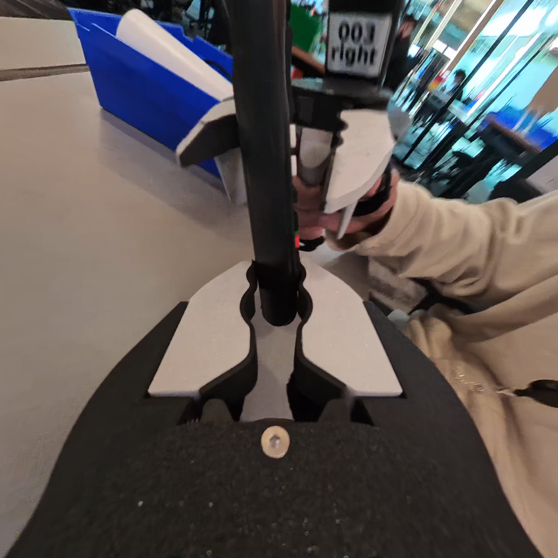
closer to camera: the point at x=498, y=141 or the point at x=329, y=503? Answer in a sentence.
That would be the point at x=329, y=503.
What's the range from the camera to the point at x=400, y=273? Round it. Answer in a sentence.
I'd estimate 33 centimeters.
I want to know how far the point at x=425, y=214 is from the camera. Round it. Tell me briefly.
Looks like 27 centimeters.
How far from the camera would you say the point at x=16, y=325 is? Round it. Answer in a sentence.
The camera is 17 centimeters from the point at x=16, y=325.
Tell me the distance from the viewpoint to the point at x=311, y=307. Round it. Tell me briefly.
9 centimeters.
